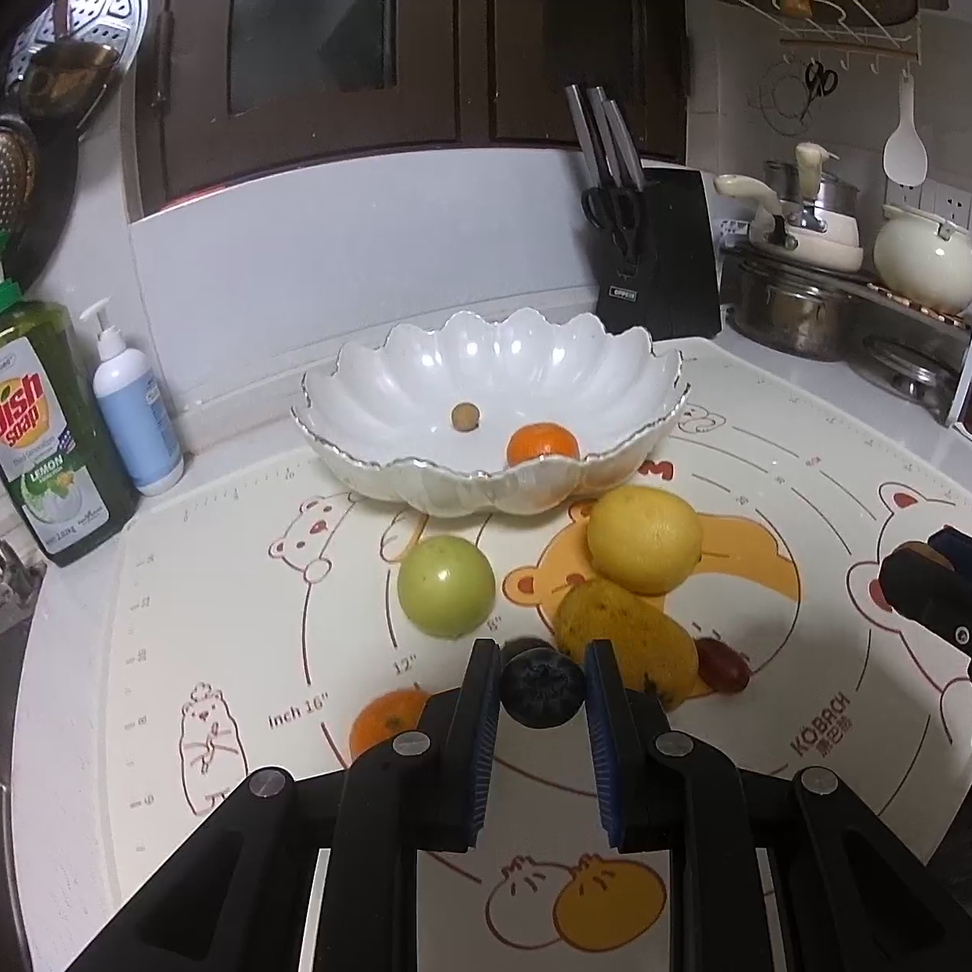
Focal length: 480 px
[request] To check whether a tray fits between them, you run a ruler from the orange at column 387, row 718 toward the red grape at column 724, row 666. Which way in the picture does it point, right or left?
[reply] Right.
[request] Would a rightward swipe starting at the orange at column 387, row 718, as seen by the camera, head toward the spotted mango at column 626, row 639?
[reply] Yes.
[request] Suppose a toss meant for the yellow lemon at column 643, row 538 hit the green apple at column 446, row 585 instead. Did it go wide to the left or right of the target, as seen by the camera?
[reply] Left.
